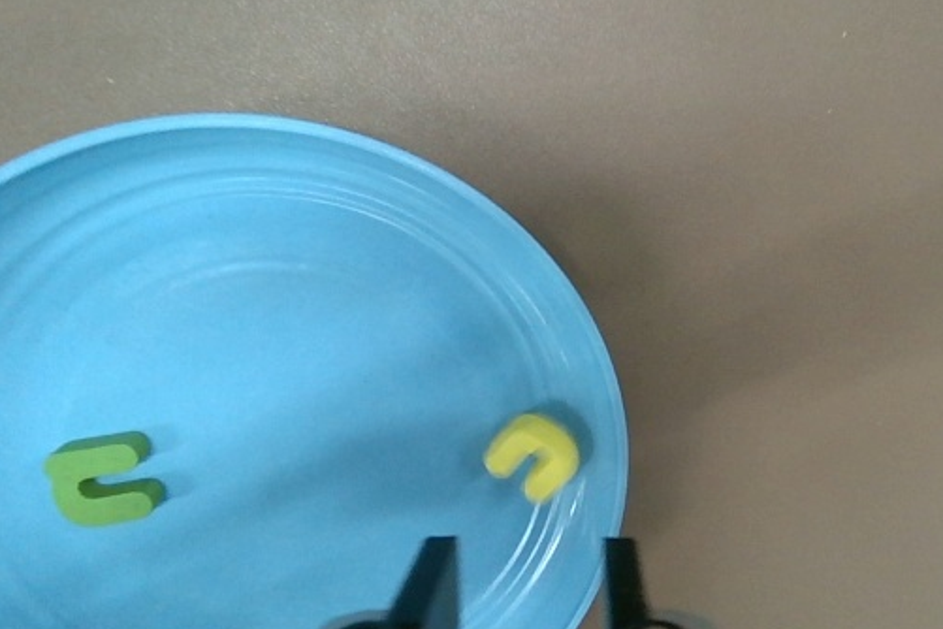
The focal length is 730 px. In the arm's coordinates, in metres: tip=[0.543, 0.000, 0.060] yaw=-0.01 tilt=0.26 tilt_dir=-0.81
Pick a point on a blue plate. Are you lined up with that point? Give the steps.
Blue plate: pixel (277, 294)
Where the gripper would land: (506, 472)
Offset right in the image ≈ -0.060 m
Offset up in the image ≈ 0.053 m
Image right, in the arm's axes = (cos(yaw), sin(yaw)) = (cos(-0.01), sin(-0.01)) = (1.000, -0.010)
Image up, in the arm's axes = (-sin(yaw), cos(yaw)) = (0.010, 1.000)
Move = offset right · image right + offset up · image up = -0.060 · (1.000, -0.010) + 0.053 · (0.010, 1.000) = (-0.059, 0.054) m
New position = tip + move = (0.543, 0.000) + (-0.059, 0.054) = (0.484, 0.054) m
Length of the move = √((-0.059)² + 0.054²) = 0.080 m
Lined up (within 0.02 m)? 0.080 ≥ 0.02, so no
